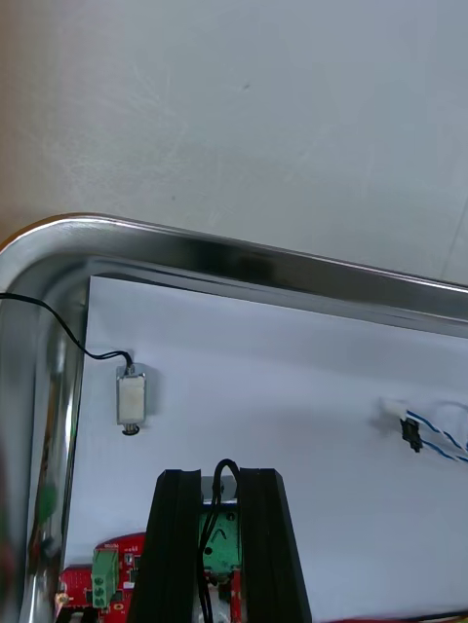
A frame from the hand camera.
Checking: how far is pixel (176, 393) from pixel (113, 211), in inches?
That's roughly 3 in.

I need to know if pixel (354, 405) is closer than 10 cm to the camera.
no

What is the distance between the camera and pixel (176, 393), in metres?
Approximately 0.16 m.

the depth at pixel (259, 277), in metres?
Somewhere near 0.12 m.

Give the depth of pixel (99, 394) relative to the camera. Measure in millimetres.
156 mm.

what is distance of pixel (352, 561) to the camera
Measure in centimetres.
Somewhere near 19 cm.

